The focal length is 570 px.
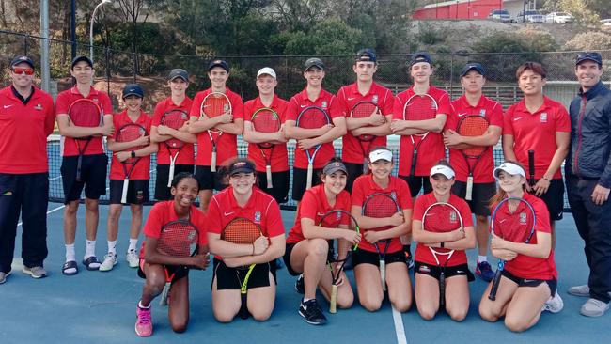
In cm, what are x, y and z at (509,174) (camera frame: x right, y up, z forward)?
(145, -2, 408)

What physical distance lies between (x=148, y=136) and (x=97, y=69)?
21734 mm

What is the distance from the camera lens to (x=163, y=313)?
4332 millimetres

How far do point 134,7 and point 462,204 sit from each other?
3050 centimetres

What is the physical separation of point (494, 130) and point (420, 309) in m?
1.73

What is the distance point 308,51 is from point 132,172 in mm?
21381

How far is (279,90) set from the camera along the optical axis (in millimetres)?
18328

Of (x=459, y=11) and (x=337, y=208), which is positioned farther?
(x=459, y=11)

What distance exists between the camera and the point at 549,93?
2052cm

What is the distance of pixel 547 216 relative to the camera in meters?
4.10

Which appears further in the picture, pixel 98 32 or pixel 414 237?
pixel 98 32

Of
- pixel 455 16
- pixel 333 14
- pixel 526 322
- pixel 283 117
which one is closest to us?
pixel 526 322

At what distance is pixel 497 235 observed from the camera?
13.8 feet

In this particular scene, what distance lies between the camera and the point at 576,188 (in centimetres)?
454

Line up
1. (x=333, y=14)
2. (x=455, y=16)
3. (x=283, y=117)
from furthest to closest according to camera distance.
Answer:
(x=455, y=16), (x=333, y=14), (x=283, y=117)

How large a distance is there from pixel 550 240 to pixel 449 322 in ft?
3.04

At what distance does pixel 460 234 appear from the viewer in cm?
430

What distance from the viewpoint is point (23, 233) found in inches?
200

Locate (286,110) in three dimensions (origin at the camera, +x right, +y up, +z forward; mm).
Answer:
(-180, 575, 5332)

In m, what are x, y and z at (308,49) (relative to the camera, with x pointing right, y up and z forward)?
(0.15, 5.59, 26.02)

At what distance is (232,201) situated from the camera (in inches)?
169

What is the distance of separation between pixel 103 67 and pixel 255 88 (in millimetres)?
9140
